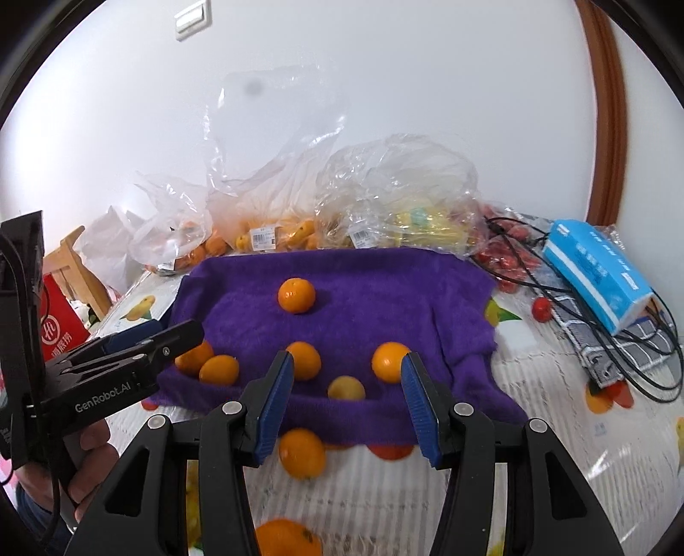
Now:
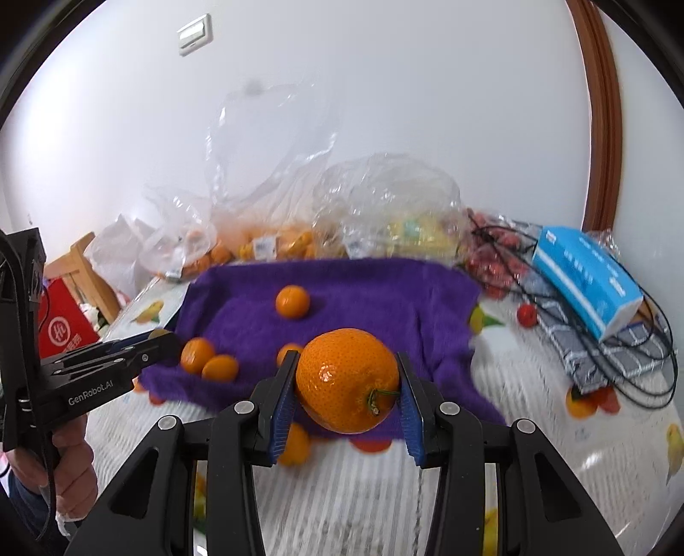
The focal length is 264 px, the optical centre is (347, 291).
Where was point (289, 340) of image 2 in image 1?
[294, 337]
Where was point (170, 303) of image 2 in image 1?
[162, 299]
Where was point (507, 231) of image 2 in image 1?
[516, 223]
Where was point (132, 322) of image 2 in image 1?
[122, 319]
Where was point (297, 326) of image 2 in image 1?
[302, 322]
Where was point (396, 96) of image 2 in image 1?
[402, 83]
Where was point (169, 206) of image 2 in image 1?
[162, 194]
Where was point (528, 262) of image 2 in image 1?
[538, 255]
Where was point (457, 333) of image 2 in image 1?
[479, 328]
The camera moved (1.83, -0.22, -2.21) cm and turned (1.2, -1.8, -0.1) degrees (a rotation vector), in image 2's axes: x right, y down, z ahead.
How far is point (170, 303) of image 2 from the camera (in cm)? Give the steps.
Match in image 1: (162, 299)
Lens distortion: too large to triangulate
Depth by eye: about 38.1 cm
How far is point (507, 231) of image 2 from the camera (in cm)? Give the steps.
Match in image 1: (516, 223)
Lens distortion: too large to triangulate
Depth by eye: about 33.9 cm
